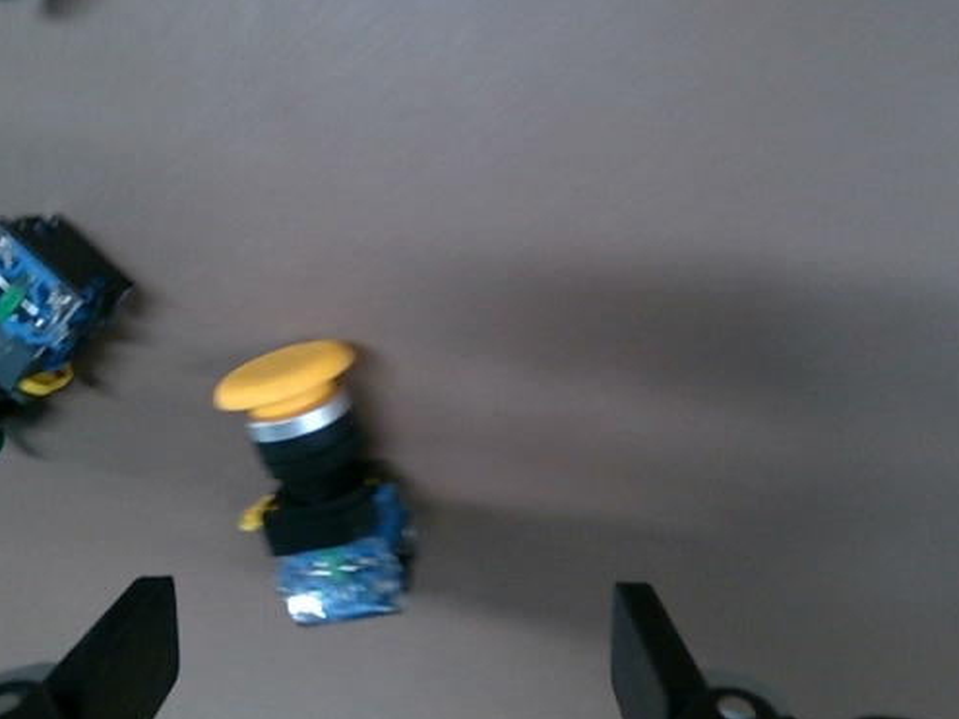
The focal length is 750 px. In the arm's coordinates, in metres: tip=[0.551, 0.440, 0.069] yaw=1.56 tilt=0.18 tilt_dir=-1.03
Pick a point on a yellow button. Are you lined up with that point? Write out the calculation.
Yellow button: pixel (293, 380)
Going straight down, the gripper lands at: (449, 471)
Offset right in the image ≈ -0.038 m
Offset up in the image ≈ 0.036 m
Image right, in the arm's axes = (cos(yaw), sin(yaw)) = (cos(1.56), sin(1.56)) = (0.011, 1.000)
Image up, in the arm's axes = (-sin(yaw), cos(yaw)) = (-1.000, 0.011)
Move = offset right × image right + offset up × image up = -0.038 × (0.011, 1.000) + 0.036 × (-1.000, 0.011) = (-0.036, -0.038) m
New position = tip + move = (0.551, 0.440) + (-0.036, -0.038) = (0.515, 0.402) m
Distance to move = √((-0.036)² + (-0.038)²) = 0.052 m
Lined up (within 0.02 m)? 0.052 ≥ 0.02, so no
